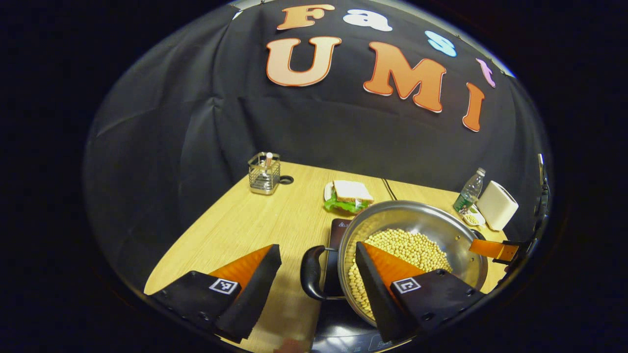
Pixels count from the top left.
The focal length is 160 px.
Now determine: the spot at column 361, row 250 or the spot at column 354, row 86, which is farther from the camera?
Out of the spot at column 361, row 250 and the spot at column 354, row 86, the one further from the camera is the spot at column 354, row 86.
Between the spot at column 321, row 199 and the spot at column 225, row 207, how far is it?
The straight-line distance between the spot at column 225, row 207 and the spot at column 321, row 199 is 26.3 cm.
How far does the camera sit from the spot at column 258, row 195?
In camera coordinates, the spot at column 258, row 195 has a depth of 41.9 cm.
Which is the more distant of the spot at column 225, row 207 and the spot at column 194, row 260?
In this photo, of the spot at column 225, row 207 and the spot at column 194, row 260, the more distant one is the spot at column 225, row 207.
Out of the spot at column 321, row 199 and the spot at column 313, row 113, which is closer in?
Comparing the spot at column 321, row 199 with the spot at column 313, row 113, the nearer to the camera is the spot at column 321, row 199.
